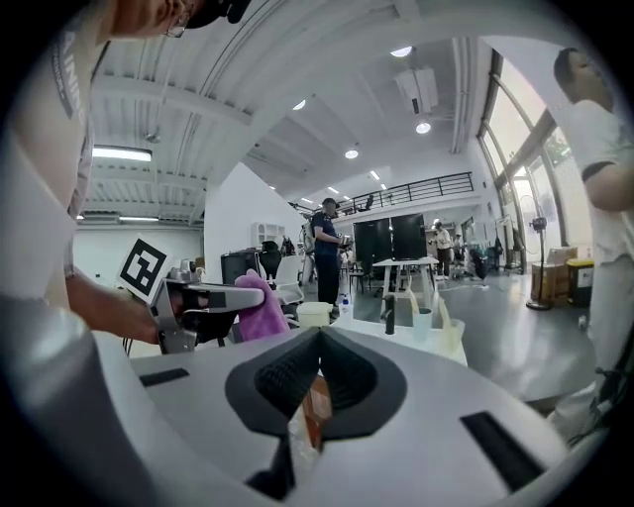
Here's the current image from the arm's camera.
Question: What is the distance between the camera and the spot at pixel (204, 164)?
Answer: 80.3 in.

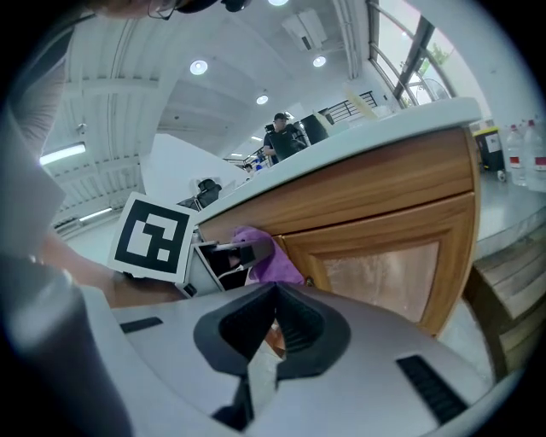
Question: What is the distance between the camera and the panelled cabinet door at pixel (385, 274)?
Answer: 5.7 in.

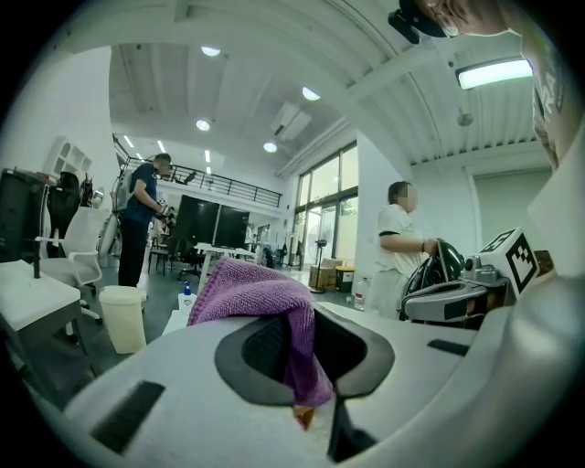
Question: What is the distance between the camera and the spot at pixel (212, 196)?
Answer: 212.6 in.

